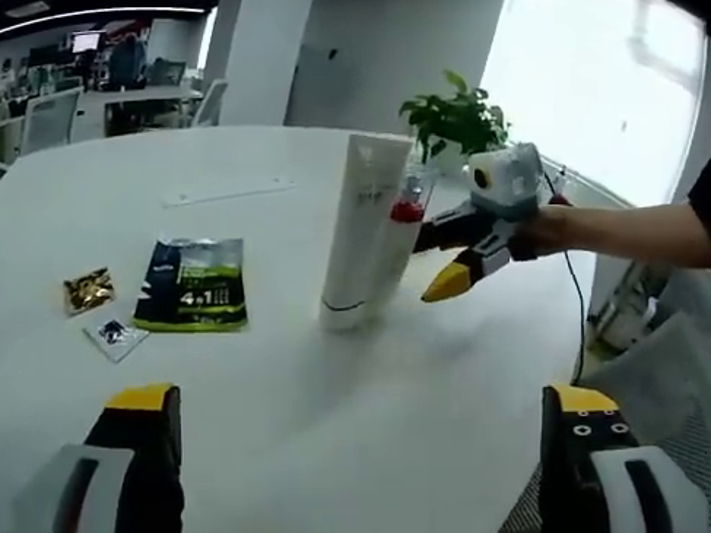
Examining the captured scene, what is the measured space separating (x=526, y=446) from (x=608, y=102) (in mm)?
2475

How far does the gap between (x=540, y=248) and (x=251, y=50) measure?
116.15 inches

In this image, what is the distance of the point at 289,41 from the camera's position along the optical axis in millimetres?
2369

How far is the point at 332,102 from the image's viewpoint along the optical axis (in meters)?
3.121

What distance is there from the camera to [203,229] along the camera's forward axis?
394 mm

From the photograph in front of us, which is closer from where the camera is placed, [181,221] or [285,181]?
[181,221]

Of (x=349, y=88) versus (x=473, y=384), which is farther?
(x=349, y=88)

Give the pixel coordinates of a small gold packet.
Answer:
[86, 291]

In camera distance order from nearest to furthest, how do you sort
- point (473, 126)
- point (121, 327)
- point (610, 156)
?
1. point (121, 327)
2. point (473, 126)
3. point (610, 156)

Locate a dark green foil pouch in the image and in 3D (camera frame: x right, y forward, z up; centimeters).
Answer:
(193,285), at (-17.2, 29.7, -2.2)

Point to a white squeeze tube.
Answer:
(358, 228)

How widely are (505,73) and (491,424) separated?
262.5 centimetres

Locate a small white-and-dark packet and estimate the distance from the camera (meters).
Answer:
[114, 335], 0.216 meters

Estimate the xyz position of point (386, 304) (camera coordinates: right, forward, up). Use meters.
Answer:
(0.032, 0.325, -0.040)

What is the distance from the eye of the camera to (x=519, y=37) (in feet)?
5.621

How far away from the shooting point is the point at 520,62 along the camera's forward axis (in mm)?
1799

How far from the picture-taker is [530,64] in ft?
5.755

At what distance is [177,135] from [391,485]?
3.286ft

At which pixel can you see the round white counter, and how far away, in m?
[257, 384], 0.230 m

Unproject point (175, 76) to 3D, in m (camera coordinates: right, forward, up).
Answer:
(-2.121, 2.642, 2.168)

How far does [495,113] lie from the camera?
0.966 meters

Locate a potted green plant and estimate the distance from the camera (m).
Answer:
(457, 120), 0.871 m

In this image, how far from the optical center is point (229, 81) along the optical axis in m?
2.265
